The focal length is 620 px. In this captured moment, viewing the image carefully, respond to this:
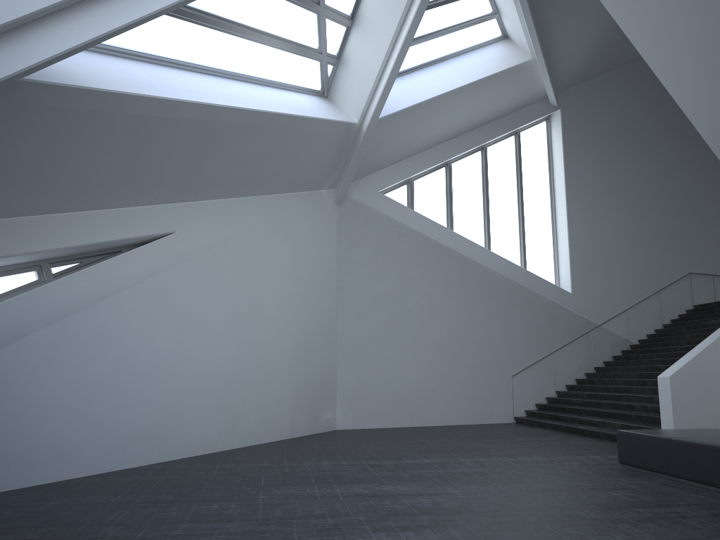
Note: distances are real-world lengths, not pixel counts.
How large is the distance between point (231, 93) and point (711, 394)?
32.8 ft

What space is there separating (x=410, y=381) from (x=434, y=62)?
828 cm

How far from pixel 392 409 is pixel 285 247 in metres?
5.22

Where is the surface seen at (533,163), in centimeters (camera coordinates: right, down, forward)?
(547, -336, 1967)

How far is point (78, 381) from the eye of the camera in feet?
26.8

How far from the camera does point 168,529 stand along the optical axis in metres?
5.33

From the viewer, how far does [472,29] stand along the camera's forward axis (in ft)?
53.3

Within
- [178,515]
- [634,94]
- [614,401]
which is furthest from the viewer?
[634,94]

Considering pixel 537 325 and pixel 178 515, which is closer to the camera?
pixel 178 515

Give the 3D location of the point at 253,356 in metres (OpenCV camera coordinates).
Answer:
(-2.05, 1.65, 11.98)

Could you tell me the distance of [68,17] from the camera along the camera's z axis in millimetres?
6347

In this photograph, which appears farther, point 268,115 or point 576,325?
point 576,325

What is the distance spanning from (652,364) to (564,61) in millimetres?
8983

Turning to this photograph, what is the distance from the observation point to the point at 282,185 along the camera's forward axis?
13.3 m

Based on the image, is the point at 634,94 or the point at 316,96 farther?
the point at 634,94

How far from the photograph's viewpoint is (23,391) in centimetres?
743

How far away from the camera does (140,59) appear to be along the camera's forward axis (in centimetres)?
913

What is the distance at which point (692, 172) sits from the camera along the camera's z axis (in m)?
21.8

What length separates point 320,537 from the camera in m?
5.06

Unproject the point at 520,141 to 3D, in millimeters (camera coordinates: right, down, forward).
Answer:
(5028, -4016, 19513)

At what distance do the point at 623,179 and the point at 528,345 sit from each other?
686 centimetres

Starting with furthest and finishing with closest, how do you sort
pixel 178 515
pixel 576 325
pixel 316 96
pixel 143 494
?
pixel 576 325 > pixel 316 96 > pixel 143 494 > pixel 178 515

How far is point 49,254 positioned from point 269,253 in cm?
494
